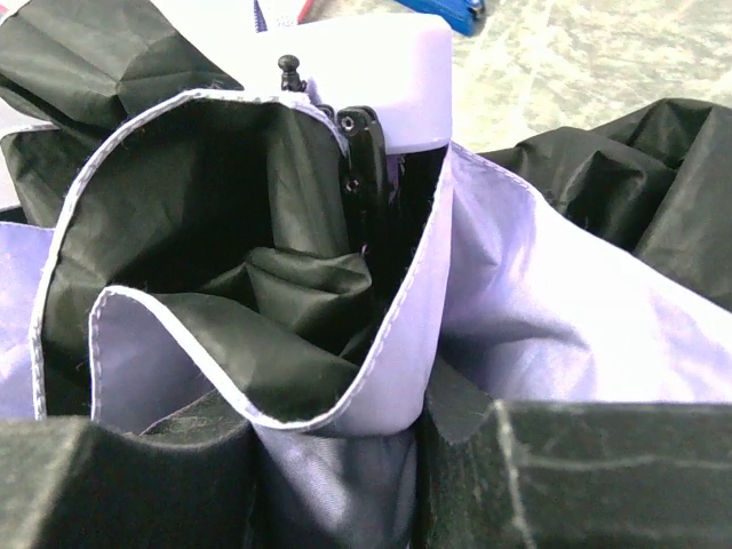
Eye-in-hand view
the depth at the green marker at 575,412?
Green marker not found
